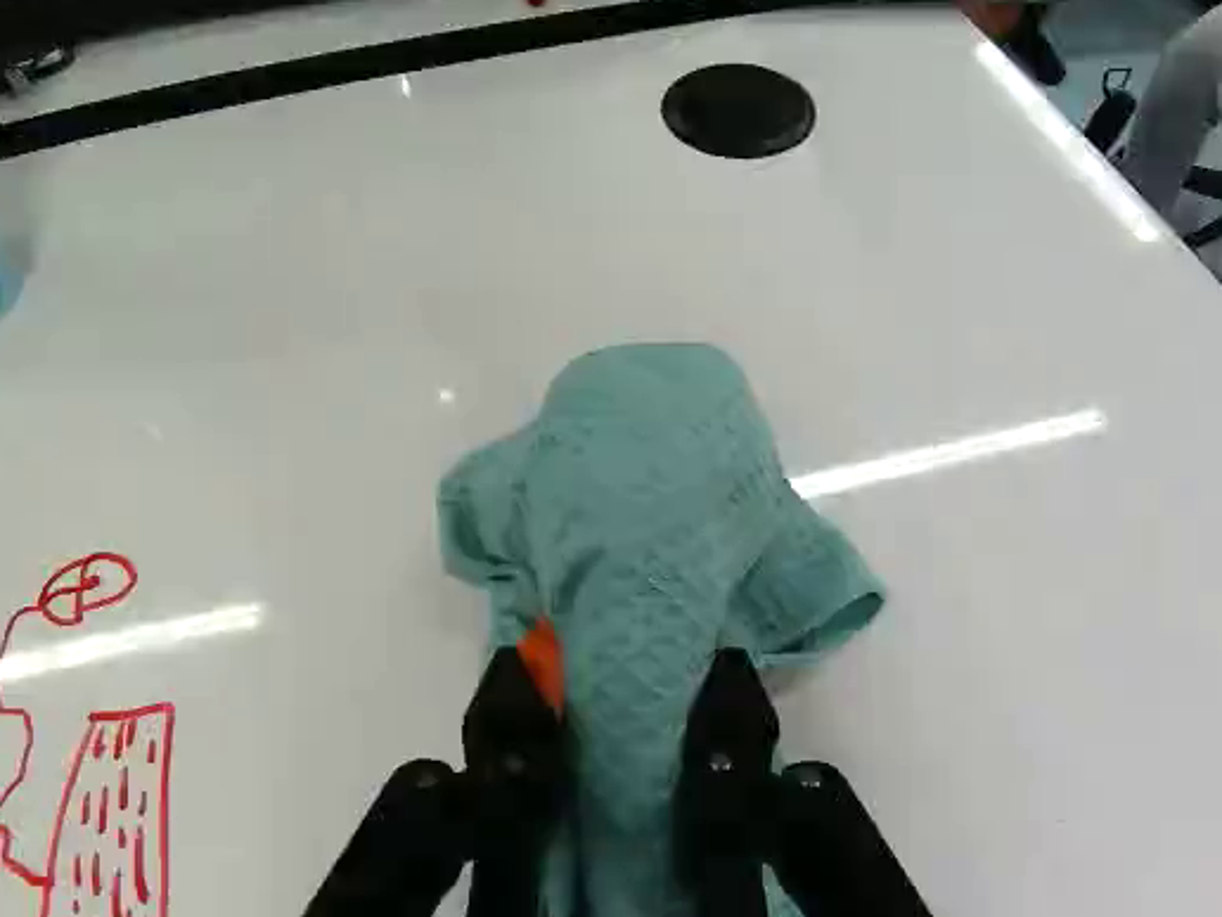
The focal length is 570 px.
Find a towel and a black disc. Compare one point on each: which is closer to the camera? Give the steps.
Towel: pixel (635, 517), depth ≈ 12.9 cm
Black disc: pixel (747, 112), depth ≈ 33.2 cm
Depths: 12.9 < 33.2
Closer to the camera: towel
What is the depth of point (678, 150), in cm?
32.2
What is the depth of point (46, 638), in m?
0.211
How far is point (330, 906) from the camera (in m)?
0.097
